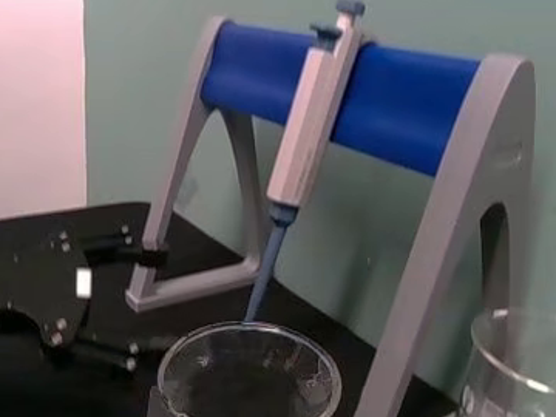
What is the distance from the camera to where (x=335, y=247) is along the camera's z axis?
58.4 cm

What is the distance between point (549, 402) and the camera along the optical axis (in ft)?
1.05

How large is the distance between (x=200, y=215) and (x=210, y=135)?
0.11 meters

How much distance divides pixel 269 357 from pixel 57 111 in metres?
0.93

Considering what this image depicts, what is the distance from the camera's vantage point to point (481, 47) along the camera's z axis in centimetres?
44.1

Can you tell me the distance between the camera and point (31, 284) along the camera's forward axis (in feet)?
1.08

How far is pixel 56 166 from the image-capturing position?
3.380 feet

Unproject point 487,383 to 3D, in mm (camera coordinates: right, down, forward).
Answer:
(113, 96, 344)

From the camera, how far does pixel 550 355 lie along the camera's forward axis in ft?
1.29

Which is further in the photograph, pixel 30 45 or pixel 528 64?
pixel 30 45

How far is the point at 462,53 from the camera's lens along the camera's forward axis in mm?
452

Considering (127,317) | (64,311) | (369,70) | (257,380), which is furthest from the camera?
(127,317)

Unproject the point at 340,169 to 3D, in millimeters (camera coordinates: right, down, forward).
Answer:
(55, -36, 564)

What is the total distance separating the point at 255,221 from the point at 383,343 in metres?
0.29

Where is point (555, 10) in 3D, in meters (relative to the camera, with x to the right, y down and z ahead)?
(0.171, -0.124, 0.399)

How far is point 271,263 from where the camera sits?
0.42 m

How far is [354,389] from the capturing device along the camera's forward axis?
0.49 metres

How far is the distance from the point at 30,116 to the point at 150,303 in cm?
55.6

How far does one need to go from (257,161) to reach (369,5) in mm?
208

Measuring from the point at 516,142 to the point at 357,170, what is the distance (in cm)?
21.2

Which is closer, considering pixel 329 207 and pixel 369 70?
pixel 369 70

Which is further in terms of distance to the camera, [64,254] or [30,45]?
[30,45]

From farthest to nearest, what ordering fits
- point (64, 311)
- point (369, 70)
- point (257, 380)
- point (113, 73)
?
point (113, 73) > point (369, 70) > point (64, 311) > point (257, 380)
